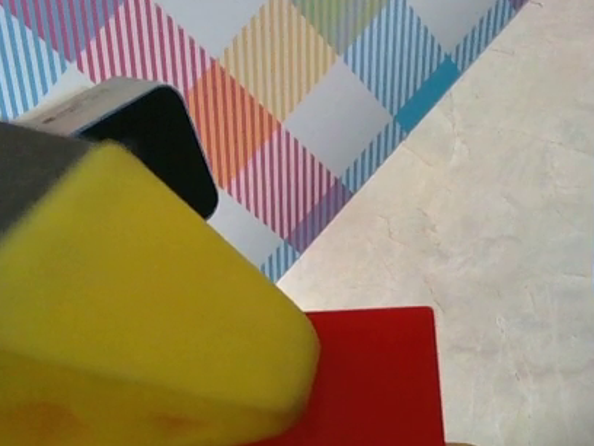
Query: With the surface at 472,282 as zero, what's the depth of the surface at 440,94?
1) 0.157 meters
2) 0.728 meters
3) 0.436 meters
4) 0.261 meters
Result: 4
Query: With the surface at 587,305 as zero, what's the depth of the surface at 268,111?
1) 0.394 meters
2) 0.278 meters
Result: 2
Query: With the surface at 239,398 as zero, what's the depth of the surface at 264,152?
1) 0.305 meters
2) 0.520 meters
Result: 2
